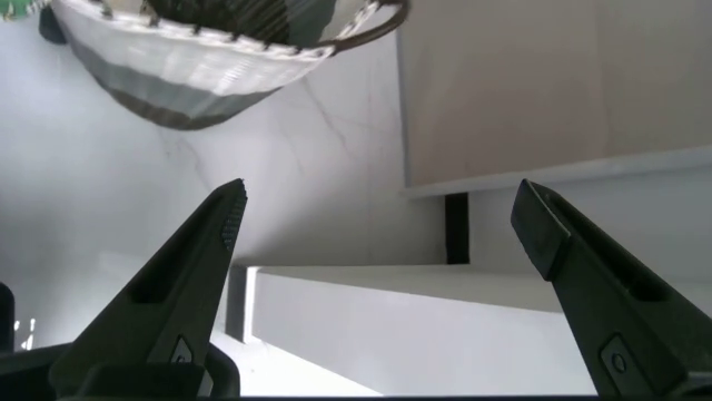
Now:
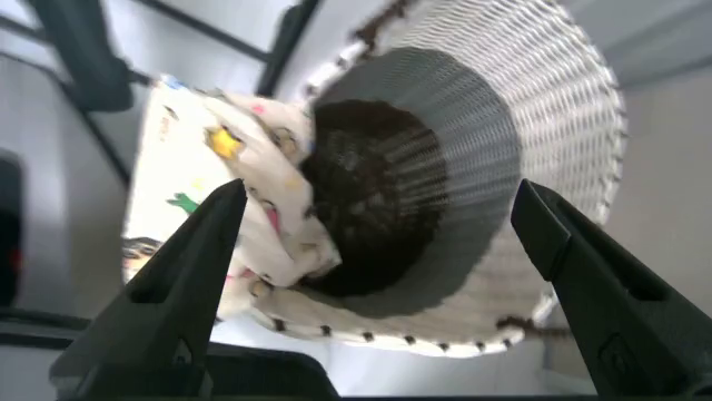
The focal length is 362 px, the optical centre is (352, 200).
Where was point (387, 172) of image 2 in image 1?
[231, 16]
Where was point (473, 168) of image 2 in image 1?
out of view
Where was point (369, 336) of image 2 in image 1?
[198, 30]
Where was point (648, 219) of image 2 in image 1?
[462, 43]
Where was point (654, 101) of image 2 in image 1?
out of view
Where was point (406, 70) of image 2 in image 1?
out of view
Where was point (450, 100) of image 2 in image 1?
out of view
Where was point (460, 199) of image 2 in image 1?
[299, 21]
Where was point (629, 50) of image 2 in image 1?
out of view
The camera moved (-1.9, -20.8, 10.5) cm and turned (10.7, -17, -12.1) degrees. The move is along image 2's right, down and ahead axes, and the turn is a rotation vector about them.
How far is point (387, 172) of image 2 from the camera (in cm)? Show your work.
In image 1: (231, 16)
Lens distortion: small
Corrected for the turn = (231, 16) rotated by (-10.7, 17, 12.1) degrees = (376, 91)
Disparity in y = 91 − 172 = -81 px
Pixels from centre = 91 − 200 = -109 px
Depth = (focal length × move down − pixels from centre × move ahead) / disparity = (362 × (-20.8) − (-109) × 10.5) / (-81) = (-7529.6 − (-1144.5)) / (-81) = -6385.1 / (-81) = 78.8 cm
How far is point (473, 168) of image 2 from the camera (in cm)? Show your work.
In image 1: out of view, so can't triangulate
Depth by eye ≈ 65.0 cm
